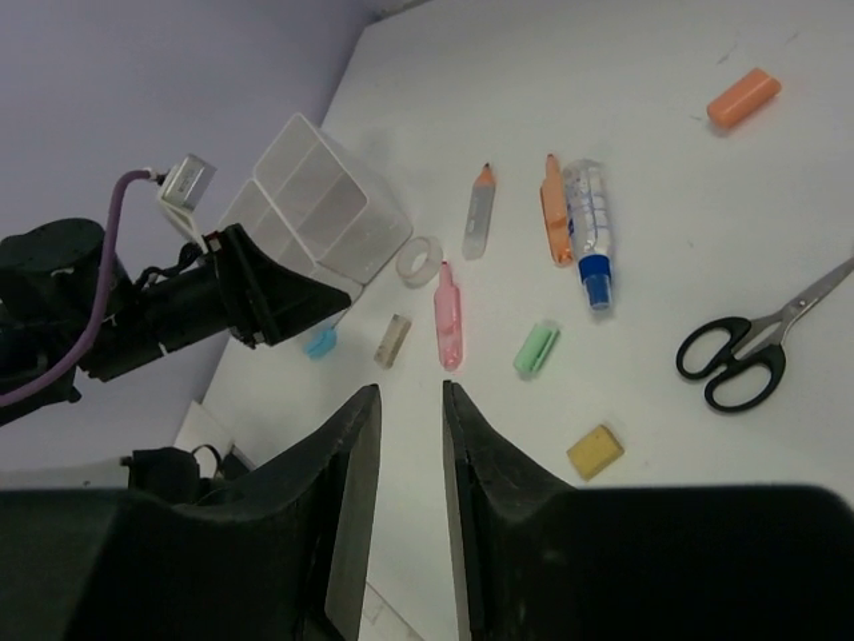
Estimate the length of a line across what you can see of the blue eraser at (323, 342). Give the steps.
Real span ≈ 4.6 cm
Edges: (309, 357), (335, 331)
Span in pixels = √((335 - 309)² + (357 - 331)²) = 37 px
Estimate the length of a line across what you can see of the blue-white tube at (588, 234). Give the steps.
Real span ≈ 2.8 cm
Edges: (572, 237), (610, 232)
Span in pixels = √((610 - 572)² + (237 - 232)²) = 38 px
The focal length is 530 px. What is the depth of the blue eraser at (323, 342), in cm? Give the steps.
Depth = focal length × real span / span in pixels = 530 × 4.6 / 37 = 65.9 cm
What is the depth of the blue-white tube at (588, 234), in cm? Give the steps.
Depth = focal length × real span / span in pixels = 530 × 2.8 / 38 = 39.1 cm
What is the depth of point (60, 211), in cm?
70.0
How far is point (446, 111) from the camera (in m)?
0.63
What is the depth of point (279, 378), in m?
0.70
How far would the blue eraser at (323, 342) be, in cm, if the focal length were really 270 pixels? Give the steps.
Depth = focal length × real span / span in pixels = 270 × 4.6 / 37 = 33.6 cm
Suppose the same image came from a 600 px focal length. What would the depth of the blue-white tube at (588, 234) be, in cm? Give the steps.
Depth = focal length × real span / span in pixels = 600 × 2.8 / 38 = 44.2 cm
